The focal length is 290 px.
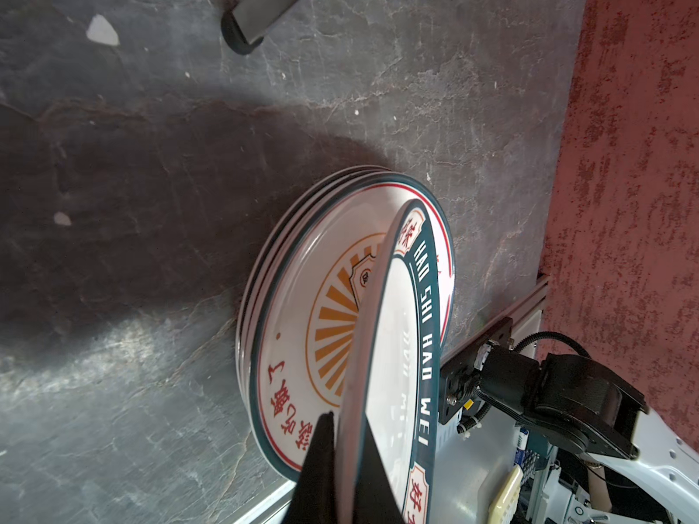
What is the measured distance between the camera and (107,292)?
0.12 metres

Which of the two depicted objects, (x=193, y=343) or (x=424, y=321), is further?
(x=424, y=321)

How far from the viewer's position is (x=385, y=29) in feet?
0.62

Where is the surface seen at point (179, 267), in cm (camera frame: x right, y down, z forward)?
(-7.8, 0.2, 13.2)

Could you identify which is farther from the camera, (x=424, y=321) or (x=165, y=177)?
(x=424, y=321)

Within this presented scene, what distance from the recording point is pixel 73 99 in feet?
0.32

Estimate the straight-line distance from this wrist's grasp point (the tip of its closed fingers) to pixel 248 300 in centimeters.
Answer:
7.0

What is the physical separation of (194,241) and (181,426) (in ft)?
0.29

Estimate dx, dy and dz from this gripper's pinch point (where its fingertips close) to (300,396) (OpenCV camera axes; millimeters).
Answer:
(-25, 21, 70)

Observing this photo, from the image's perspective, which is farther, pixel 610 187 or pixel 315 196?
pixel 610 187

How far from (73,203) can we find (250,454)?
0.16 m

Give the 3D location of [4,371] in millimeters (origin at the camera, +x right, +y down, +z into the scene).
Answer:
(-121, 36, 100)

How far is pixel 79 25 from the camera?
96 millimetres

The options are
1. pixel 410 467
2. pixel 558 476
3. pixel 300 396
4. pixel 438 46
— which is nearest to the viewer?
pixel 300 396

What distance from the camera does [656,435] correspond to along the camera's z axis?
11.66 inches

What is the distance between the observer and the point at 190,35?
119mm

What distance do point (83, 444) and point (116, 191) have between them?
100 mm

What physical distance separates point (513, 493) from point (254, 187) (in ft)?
2.73

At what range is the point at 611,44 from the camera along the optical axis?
19.26 inches

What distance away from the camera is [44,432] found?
111 millimetres

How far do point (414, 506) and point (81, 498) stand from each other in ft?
0.56

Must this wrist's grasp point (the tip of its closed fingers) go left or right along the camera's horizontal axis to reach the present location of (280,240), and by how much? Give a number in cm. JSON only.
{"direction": "left", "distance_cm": 3.0}

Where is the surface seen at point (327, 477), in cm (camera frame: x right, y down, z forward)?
(-0.5, 4.7, 6.8)

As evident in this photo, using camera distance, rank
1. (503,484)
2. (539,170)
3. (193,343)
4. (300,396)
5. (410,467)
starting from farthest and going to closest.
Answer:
1. (503,484)
2. (539,170)
3. (410,467)
4. (300,396)
5. (193,343)

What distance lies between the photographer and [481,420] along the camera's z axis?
486 mm

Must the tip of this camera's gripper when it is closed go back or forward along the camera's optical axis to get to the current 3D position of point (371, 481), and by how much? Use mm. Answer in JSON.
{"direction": "back", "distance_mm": 28}

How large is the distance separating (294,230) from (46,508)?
0.477ft
